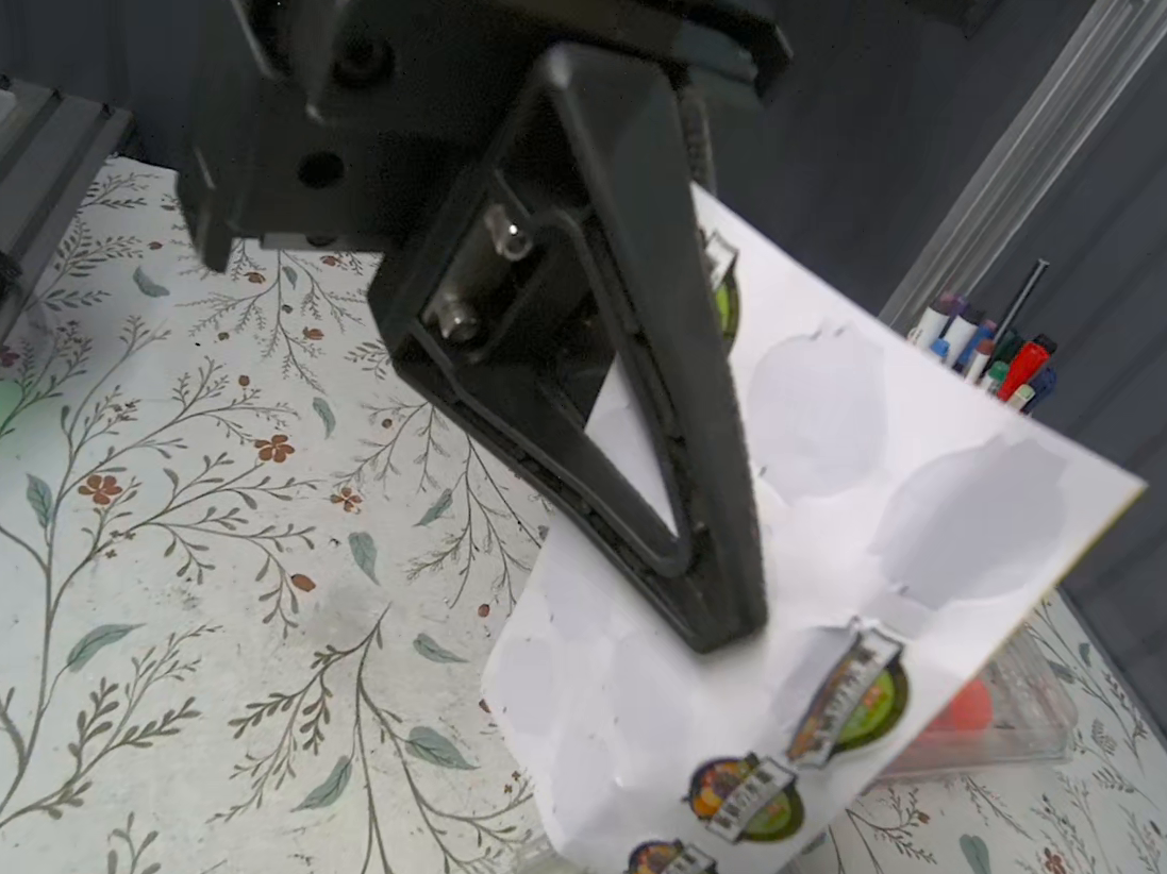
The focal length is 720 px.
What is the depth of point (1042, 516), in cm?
8.4
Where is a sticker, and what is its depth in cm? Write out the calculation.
Position in the image: (745, 801)
Endpoints: (744, 757), (745, 838)
Apparent size = sqrt((745 - 744)^2 + (838 - 757)^2) = 81 px
True size ≈ 1.2 cm
Distance from the camera = focal length * true size / apparent size = 720 * 1.2 / 81 = 10.7 cm
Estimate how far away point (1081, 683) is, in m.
0.508
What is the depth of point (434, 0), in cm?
7.9
